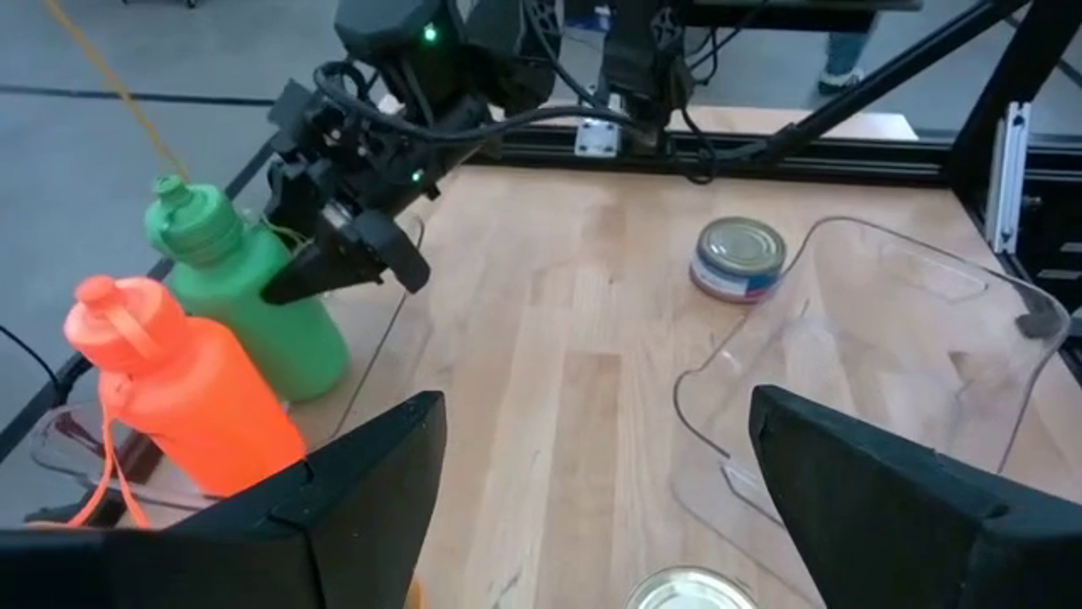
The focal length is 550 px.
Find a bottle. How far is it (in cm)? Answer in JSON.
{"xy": [181, 386], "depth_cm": 29.6}
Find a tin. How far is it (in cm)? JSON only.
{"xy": [685, 586], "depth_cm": 31.1}
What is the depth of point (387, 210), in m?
0.377
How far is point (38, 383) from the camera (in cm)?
146.8
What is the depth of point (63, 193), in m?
2.067
